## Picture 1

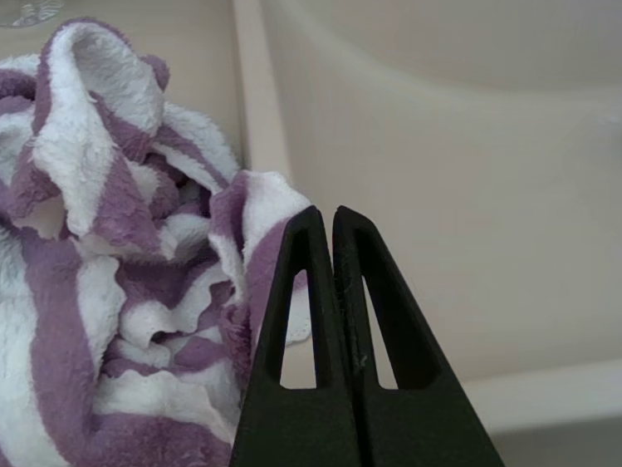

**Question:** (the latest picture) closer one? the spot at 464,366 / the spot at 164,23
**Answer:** The spot at 464,366

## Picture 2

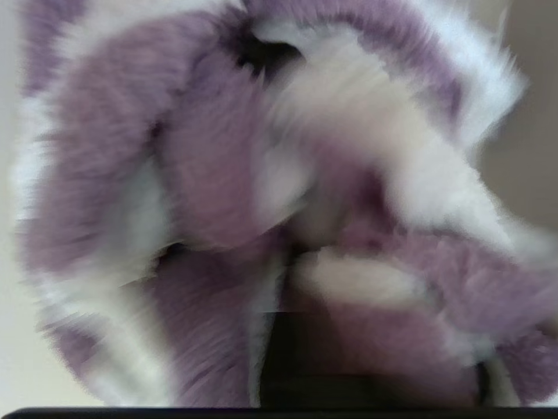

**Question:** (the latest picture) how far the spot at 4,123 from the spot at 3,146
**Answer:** About 0.007m

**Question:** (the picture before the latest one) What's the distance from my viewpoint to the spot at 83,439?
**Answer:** About 0.158m

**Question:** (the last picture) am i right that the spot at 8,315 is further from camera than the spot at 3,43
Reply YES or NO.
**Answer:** YES

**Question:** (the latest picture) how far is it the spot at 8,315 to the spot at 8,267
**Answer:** About 0.018m

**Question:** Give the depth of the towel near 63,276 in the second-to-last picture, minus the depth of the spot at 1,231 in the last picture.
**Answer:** 0.062m

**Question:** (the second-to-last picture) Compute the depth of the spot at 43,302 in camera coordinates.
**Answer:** About 0.188m

